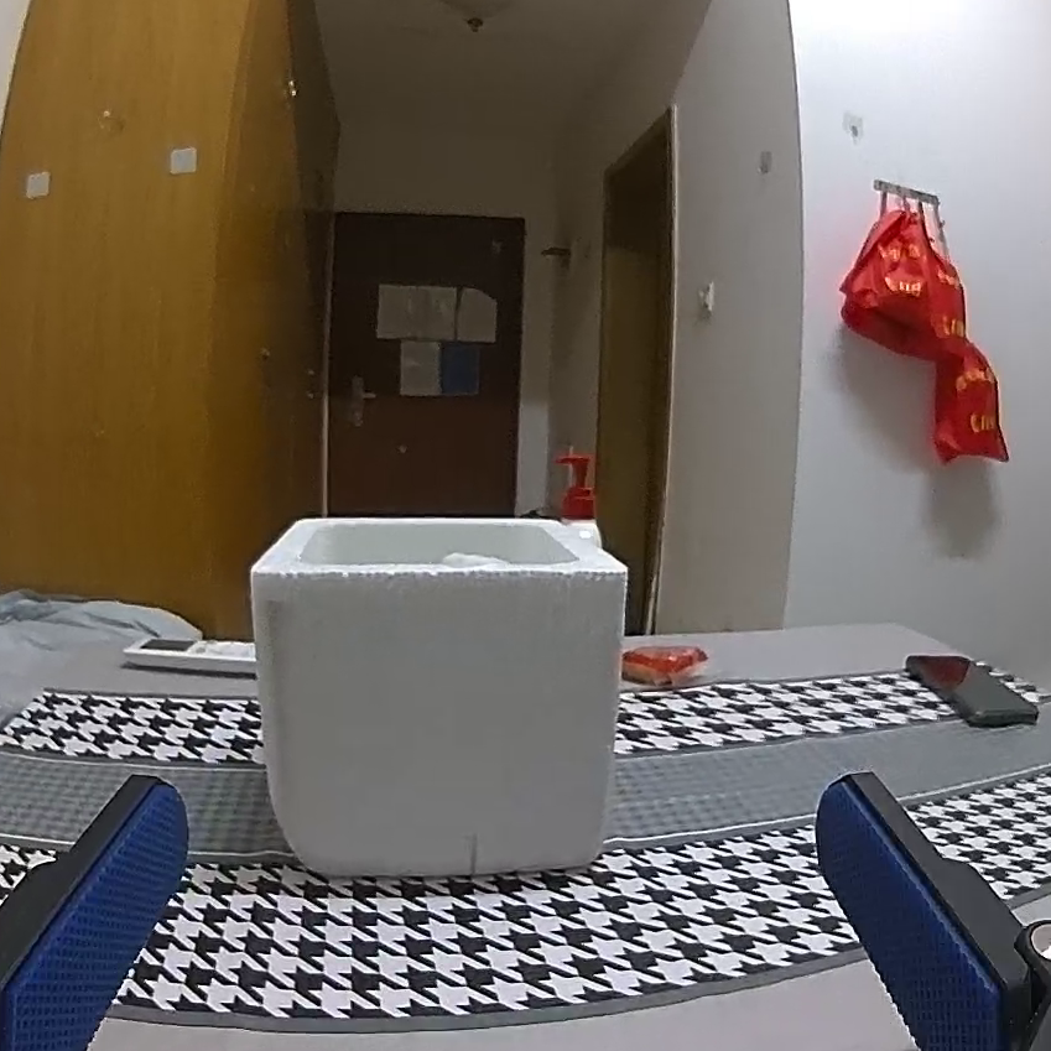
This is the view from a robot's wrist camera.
I'm about to grab the white styrofoam box located at x=435, y=703. How wide is it? A rough figure will do.
around 17 centimeters
